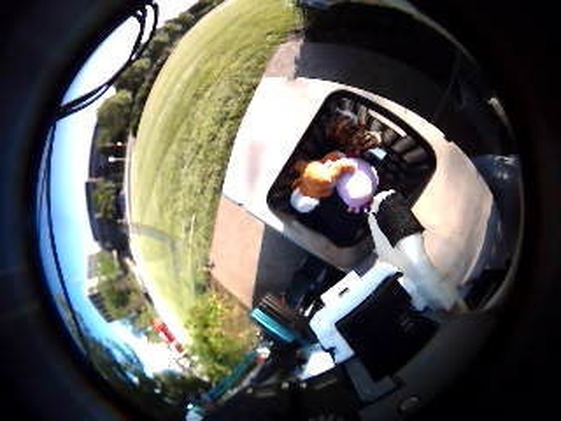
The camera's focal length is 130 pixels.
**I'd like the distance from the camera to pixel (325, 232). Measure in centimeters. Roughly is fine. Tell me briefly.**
Measured from the camera, pixel (325, 232) is 41 centimeters away.

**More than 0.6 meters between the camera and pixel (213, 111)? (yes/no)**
Yes.

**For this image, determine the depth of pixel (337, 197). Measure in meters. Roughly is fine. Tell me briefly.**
The distance from the camera to pixel (337, 197) is 0.39 meters.

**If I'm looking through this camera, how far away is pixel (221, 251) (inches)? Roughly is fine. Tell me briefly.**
Relative to the camera, pixel (221, 251) sits at a depth of 62 inches.

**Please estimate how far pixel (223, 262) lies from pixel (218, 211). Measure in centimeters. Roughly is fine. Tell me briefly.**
Measured in 3D, the distance from pixel (223, 262) to pixel (218, 211) is 68 centimeters.

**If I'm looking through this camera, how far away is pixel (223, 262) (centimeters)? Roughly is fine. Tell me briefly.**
The camera is separated from pixel (223, 262) by 159 centimeters.

